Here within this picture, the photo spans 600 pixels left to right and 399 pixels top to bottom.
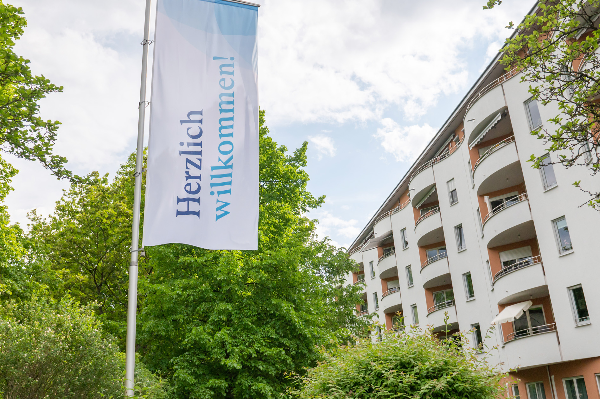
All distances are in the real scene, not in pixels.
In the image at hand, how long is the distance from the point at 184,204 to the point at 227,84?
2.32 m

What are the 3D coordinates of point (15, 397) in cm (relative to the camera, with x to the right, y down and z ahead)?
(-638, 443, 1130)

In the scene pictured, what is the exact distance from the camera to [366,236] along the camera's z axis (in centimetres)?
5565

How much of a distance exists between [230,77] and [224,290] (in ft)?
38.0

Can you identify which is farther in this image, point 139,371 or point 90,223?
point 90,223

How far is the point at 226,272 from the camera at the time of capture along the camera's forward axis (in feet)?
61.2

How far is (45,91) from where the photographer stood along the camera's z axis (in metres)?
8.36

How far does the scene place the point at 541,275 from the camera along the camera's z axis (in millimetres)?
22591

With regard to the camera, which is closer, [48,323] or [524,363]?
[48,323]

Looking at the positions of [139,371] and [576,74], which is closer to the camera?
[576,74]

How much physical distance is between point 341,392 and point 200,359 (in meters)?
11.5

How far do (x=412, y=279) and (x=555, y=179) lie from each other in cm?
1745

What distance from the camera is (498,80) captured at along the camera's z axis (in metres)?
25.9

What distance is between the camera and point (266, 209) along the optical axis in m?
21.7

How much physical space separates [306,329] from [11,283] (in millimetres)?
11302

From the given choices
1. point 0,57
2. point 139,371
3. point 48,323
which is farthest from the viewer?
point 139,371

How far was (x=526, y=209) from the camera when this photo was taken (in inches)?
927

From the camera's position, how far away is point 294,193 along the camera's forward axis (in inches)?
926

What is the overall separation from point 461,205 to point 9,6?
2599 centimetres

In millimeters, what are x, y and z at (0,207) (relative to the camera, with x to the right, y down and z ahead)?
(-12058, 348, 20630)

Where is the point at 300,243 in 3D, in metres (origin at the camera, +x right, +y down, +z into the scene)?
(0.03, 1.89, 21.63)

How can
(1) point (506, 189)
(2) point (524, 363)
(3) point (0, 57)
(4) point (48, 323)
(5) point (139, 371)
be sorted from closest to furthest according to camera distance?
(3) point (0, 57)
(4) point (48, 323)
(5) point (139, 371)
(2) point (524, 363)
(1) point (506, 189)

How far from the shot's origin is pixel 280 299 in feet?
65.5
